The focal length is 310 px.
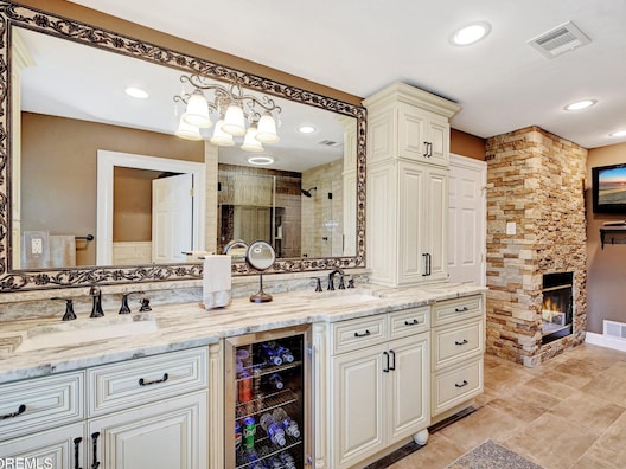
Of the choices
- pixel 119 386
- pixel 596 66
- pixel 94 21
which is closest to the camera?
pixel 119 386

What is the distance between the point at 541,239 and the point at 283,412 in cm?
321

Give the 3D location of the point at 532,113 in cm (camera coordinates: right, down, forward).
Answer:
(208, -115, 291)

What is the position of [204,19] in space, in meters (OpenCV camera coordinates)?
(-0.59, -1.18, 1.68)

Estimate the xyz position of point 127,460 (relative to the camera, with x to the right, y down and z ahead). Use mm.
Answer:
(-688, 838, 1145)

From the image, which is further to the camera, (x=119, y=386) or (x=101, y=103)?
(x=101, y=103)

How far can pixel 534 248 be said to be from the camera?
3.24 metres

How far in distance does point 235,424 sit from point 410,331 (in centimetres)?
112

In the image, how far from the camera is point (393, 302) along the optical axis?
1.86 metres

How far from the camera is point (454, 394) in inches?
87.5

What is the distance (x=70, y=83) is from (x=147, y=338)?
4.56 feet

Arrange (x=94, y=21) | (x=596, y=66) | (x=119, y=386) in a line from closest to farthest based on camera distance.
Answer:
1. (x=119, y=386)
2. (x=94, y=21)
3. (x=596, y=66)

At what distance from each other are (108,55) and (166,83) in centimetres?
29

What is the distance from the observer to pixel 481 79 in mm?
2299

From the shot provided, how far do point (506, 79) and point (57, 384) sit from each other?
3.11 m

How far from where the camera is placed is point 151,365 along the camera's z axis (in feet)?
3.87

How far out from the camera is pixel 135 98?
177 cm

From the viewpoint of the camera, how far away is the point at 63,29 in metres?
1.55

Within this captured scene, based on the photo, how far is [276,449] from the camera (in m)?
1.63

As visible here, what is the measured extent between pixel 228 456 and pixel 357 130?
7.63ft

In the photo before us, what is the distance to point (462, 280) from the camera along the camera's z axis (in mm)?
3400

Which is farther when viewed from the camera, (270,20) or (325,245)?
(325,245)

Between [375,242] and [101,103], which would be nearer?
[101,103]
